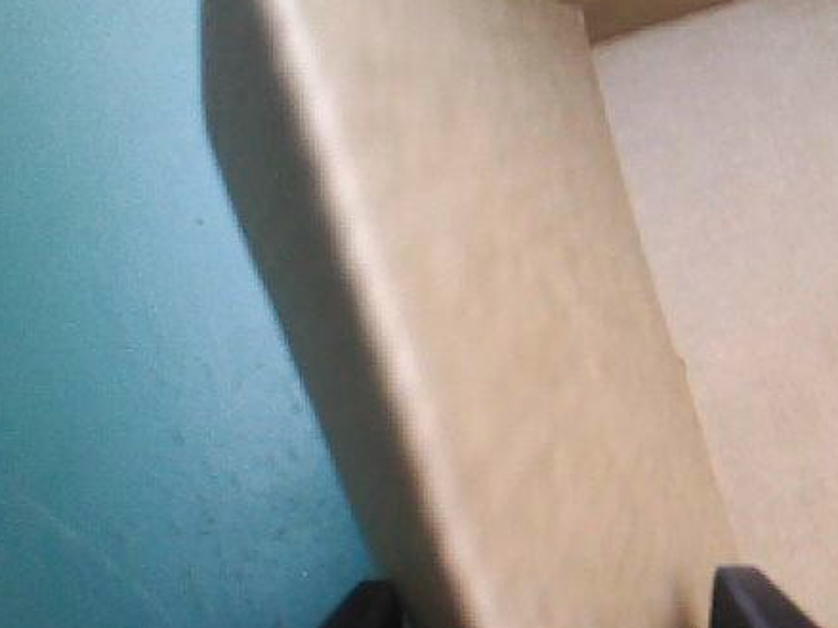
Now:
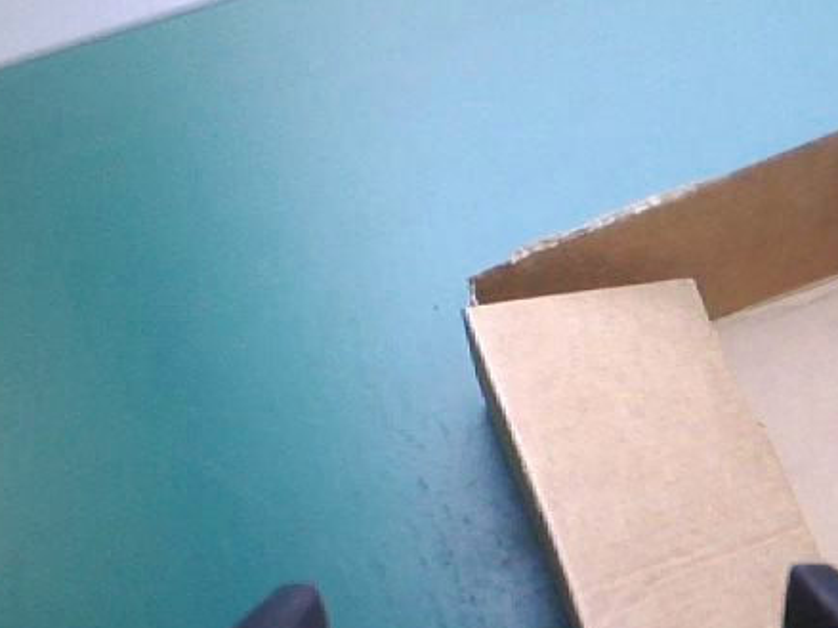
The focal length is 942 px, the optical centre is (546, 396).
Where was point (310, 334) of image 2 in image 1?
[29, 244]
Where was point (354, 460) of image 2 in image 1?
[86, 406]
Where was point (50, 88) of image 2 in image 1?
out of view
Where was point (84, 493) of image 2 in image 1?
out of view
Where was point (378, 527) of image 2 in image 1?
[118, 489]
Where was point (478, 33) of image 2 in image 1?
out of view
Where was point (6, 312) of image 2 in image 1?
out of view
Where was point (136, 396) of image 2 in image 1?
out of view
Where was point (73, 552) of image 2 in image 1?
out of view
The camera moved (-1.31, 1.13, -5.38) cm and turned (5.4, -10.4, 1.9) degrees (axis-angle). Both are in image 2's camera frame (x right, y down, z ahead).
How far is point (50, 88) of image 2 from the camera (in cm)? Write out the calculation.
Match in image 1: out of view, so can't triangulate
Estimated depth ~ 43.3 cm
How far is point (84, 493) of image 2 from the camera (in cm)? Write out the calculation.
Match in image 1: out of view, so can't triangulate
Estimated depth ~ 38.6 cm
